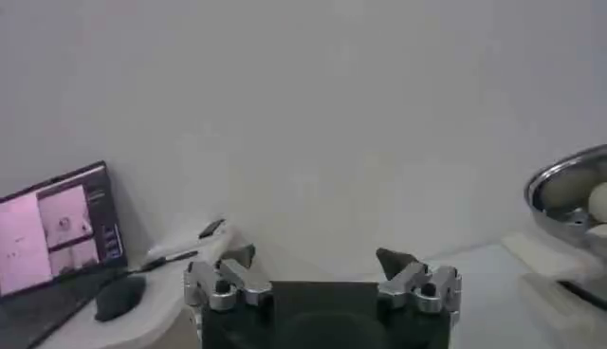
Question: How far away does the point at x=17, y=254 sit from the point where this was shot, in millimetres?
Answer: Around 772 mm

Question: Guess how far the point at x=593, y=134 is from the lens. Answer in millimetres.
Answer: Around 593 mm

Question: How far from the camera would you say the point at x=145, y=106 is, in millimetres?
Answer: Around 708 mm

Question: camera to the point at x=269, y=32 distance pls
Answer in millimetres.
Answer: Around 637 mm

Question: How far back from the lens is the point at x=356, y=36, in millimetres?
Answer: Around 616 mm

